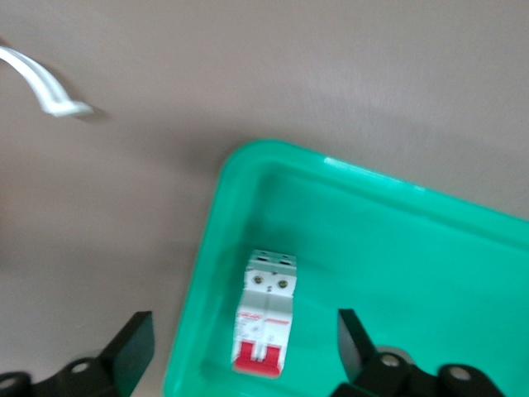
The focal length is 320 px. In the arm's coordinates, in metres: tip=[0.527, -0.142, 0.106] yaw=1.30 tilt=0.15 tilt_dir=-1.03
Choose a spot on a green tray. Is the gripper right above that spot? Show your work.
Green tray: pixel (428, 265)
Going straight down, the gripper lands at: (265, 242)
Offset right in the image ~ 0.133 m
Offset up in the image ~ -0.016 m
Image right, in the arm's axes = (cos(yaw), sin(yaw)) = (cos(1.30), sin(1.30)) = (0.267, 0.964)
Image up, in the arm's axes = (-sin(yaw), cos(yaw)) = (-0.964, 0.267)
Move = offset right * image right + offset up * image up = 0.133 * (0.267, 0.964) + (-0.016) * (-0.964, 0.267) = (0.051, 0.124) m
New position = tip + move = (0.527, -0.142) + (0.051, 0.124) = (0.578, -0.018) m
Distance to move = sqrt(0.051**2 + 0.124**2) = 0.134 m
Lined up (within 0.02 m)? 0.134 >= 0.02, so no
